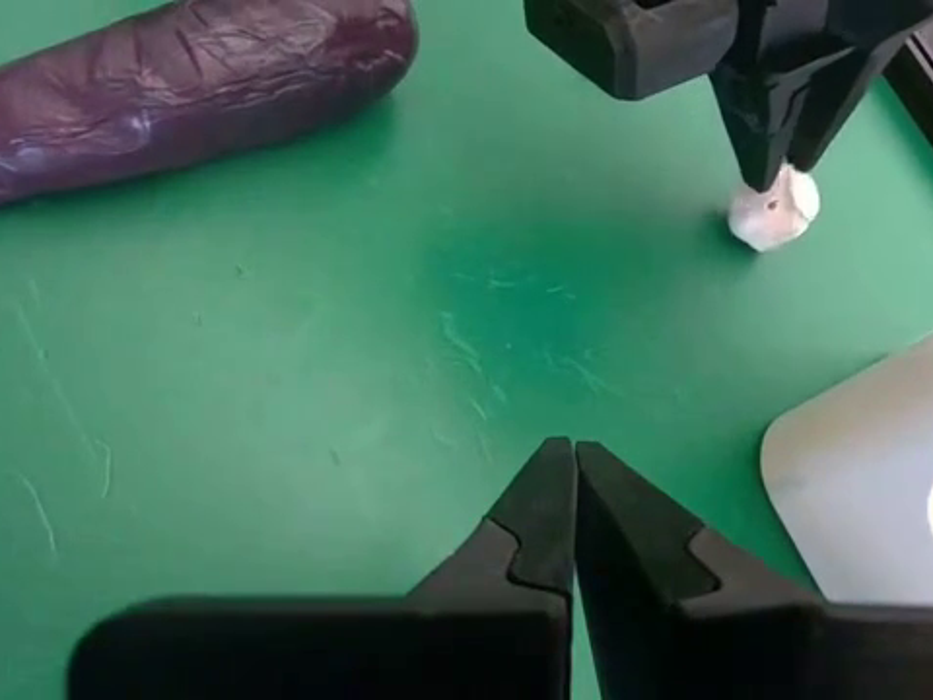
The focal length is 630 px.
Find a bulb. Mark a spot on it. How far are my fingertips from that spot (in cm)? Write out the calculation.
Where the fingertips would meet: pixel (580, 459), depth: about 10.9 cm
Bulb: pixel (772, 210), depth: about 24.3 cm
Forward = object depth - fingertip depth = 24.3 - 10.9 = 13.4 cm
Right of the fingertips: about 8.8 cm
Down from the fingertips: about -7.3 cm
Straight-line distance = sqrt(forward^2 + right^2 + down^2) = sqrt(13.4^2 + 8.8^2 + (-7.3)^2) = 17.6 cm
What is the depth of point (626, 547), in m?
0.070
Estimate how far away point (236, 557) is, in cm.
15.8
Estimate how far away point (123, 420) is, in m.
0.160
